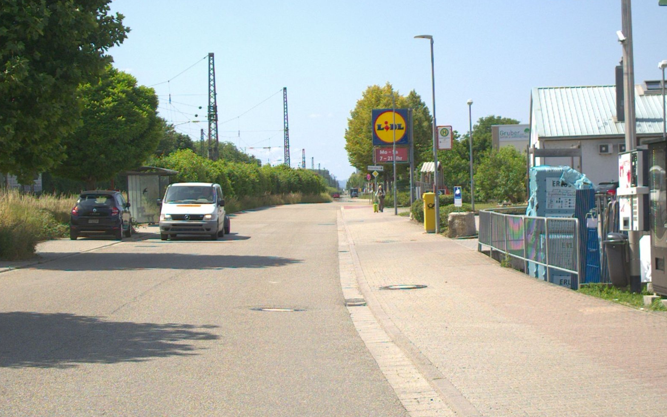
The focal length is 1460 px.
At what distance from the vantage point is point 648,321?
16.1 m

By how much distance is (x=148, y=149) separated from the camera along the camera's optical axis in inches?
1976

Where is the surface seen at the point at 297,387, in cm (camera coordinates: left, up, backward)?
(29, -143, -1174)

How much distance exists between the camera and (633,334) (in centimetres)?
1478

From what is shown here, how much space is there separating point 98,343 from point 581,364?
544cm

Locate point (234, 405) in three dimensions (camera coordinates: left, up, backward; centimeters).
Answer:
(73, -144, -1072)

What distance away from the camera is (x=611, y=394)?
1069 centimetres

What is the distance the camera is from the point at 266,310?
1995 centimetres

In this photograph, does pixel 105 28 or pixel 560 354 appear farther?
pixel 105 28

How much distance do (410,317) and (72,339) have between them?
4.56 metres

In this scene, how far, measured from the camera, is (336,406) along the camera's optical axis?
35.2 ft

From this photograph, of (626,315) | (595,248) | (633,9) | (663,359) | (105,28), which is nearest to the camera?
(663,359)

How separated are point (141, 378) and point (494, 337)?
174 inches

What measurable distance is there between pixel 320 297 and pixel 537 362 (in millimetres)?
9528

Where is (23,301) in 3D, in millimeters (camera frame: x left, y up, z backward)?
(4466, -1334, -20922)

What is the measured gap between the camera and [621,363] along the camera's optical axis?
12495 millimetres

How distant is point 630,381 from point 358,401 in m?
2.12

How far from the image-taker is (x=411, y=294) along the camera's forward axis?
22.0 meters

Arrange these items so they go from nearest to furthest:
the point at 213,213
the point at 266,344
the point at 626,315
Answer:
the point at 266,344 < the point at 626,315 < the point at 213,213

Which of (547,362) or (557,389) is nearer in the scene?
(557,389)

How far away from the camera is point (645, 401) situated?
10316 millimetres

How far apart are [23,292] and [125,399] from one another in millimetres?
12274

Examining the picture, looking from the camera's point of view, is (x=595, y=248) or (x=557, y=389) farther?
(x=595, y=248)
